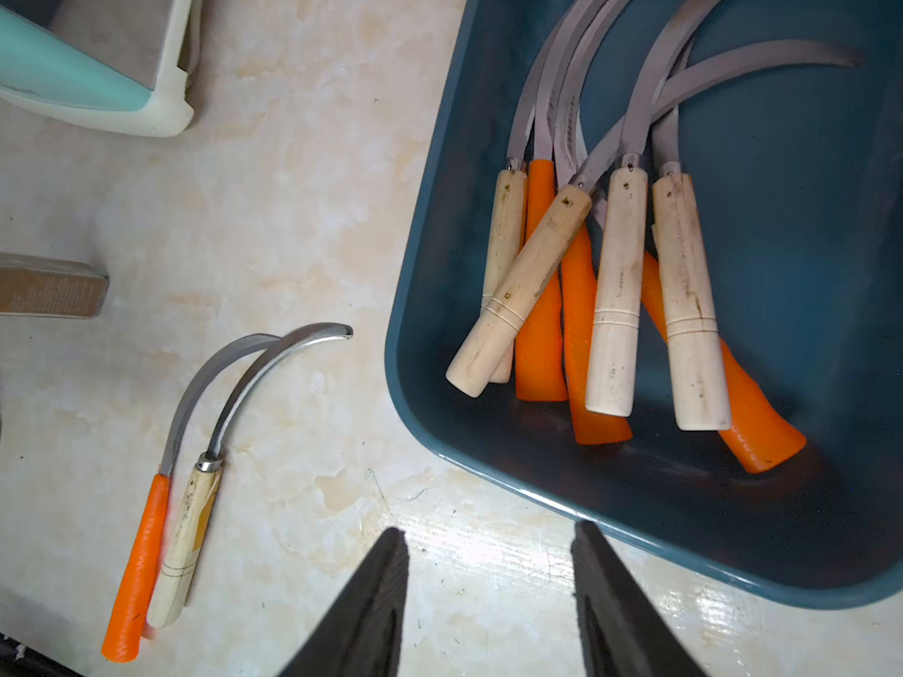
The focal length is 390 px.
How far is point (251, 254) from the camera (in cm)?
34.1
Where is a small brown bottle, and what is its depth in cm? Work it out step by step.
Pixel: (33, 282)
Edges: (27, 316), (34, 256)
Apparent size = √((34 − 27)² + (316 − 256)²) = 60 px
True size ≈ 4.9 cm
Depth = focal length × true size ÷ apparent size = 390 × 4.9 ÷ 60 = 31.9 cm
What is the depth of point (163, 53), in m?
0.319
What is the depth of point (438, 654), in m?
0.277
